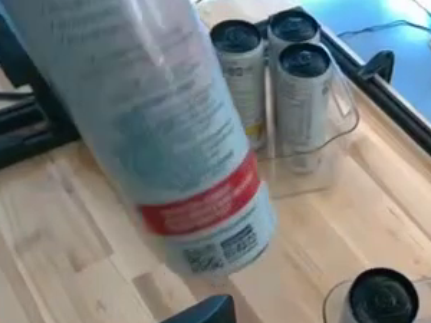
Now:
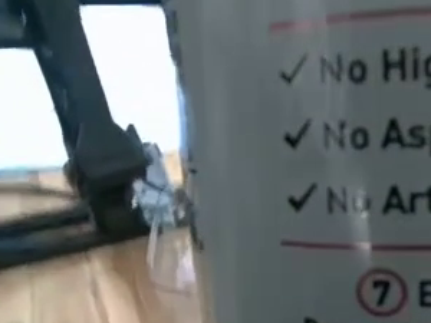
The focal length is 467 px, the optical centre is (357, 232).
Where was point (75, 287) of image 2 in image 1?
[46, 187]
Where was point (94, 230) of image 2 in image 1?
[48, 127]
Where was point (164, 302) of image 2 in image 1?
hidden
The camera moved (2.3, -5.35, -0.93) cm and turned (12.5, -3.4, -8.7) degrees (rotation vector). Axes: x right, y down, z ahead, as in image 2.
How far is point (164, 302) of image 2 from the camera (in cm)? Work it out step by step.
Same point in image 1: hidden, so can't triangulate
Estimated depth ≈ 59.2 cm
